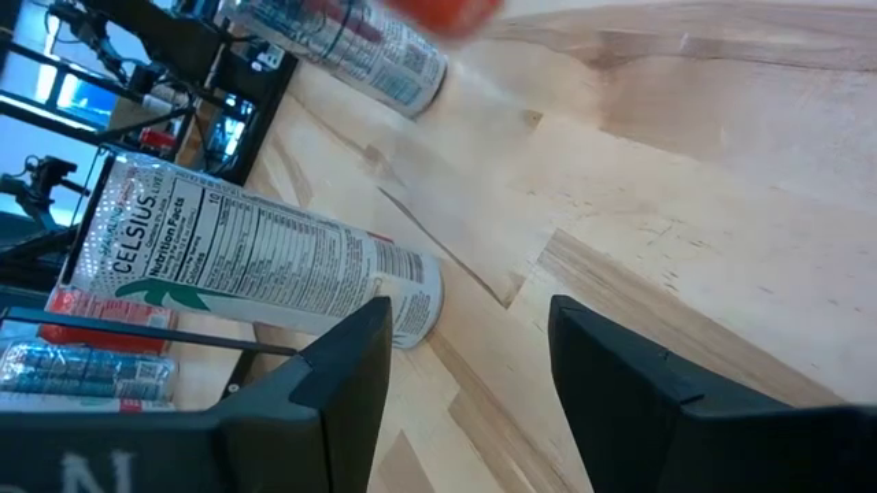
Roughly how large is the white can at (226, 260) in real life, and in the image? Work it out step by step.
Physical size ≈ 15.4 cm
Edge pixels: (86, 213), (429, 329)
Apparent size = √((429 - 86)² + (329 - 213)²) = 362 px
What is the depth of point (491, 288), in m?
0.220
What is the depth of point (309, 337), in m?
0.359
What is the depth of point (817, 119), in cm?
13.3
